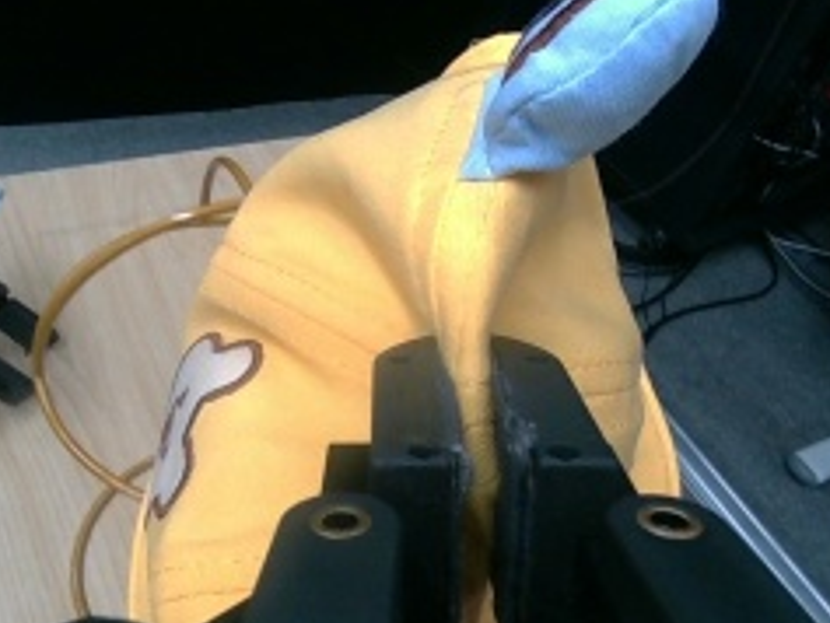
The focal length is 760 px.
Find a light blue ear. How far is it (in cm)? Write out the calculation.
Position in the image: (611, 47)
Opposite edges: (533, 27), (630, 124)
Size in the image = sqrt((630 - 533)^2 + (124 - 27)^2) = 137 px
True size ≈ 1.9 cm
Depth = focal length * true size / size in the image = 760 * 1.9 / 137 = 10.5 cm
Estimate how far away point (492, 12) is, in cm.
184.9
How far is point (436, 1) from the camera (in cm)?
175.8
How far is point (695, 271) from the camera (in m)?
1.766
